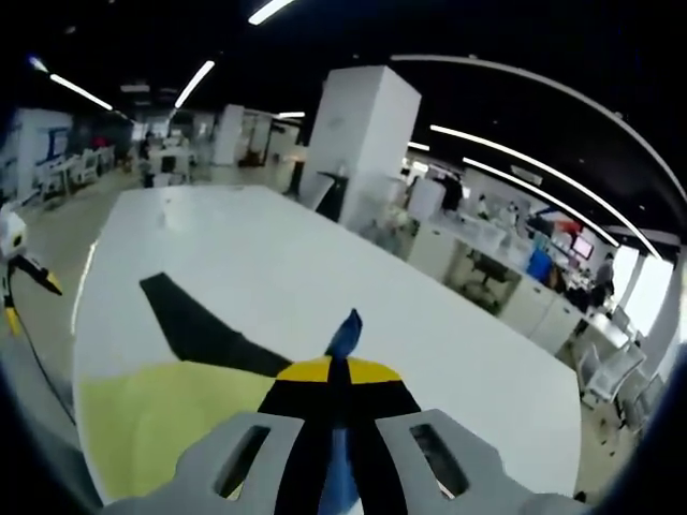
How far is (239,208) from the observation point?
112.8cm

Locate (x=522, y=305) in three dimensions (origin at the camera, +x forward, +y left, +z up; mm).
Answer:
(1574, -1684, -433)

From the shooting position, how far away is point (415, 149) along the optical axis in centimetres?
576.6

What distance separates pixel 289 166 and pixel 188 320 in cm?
579.6

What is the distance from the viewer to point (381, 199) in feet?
8.52

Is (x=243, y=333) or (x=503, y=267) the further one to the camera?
(x=503, y=267)

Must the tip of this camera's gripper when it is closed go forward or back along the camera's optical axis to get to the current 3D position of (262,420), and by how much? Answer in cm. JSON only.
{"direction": "back", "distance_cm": 7.5}

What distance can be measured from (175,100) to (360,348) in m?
6.65

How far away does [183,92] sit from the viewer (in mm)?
3442

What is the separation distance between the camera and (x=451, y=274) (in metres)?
2.64

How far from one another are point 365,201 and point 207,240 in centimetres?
247.6

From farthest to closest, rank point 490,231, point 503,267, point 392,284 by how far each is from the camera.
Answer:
point 503,267
point 490,231
point 392,284

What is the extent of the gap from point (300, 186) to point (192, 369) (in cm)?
333.7

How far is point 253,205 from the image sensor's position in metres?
1.24

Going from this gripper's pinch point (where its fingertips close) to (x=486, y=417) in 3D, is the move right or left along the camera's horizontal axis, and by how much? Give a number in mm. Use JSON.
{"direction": "right", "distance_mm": 311}

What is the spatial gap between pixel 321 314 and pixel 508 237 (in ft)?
6.75

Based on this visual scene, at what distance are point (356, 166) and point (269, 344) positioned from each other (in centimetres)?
255.3

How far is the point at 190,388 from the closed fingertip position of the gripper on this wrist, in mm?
339

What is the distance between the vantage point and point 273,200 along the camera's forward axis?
144.1cm

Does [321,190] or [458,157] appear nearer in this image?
[321,190]

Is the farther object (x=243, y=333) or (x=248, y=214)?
(x=248, y=214)

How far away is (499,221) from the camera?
4.37 m

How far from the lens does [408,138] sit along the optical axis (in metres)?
2.98

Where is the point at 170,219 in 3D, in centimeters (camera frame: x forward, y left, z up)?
(80.7, 76.2, 17.5)

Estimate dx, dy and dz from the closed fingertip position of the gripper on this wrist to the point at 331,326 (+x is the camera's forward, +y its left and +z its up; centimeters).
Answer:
(40.0, 3.2, -10.8)

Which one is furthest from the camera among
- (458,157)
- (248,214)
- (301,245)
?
(458,157)

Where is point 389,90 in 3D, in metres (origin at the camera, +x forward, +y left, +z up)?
(2.286, -0.631, 2.147)
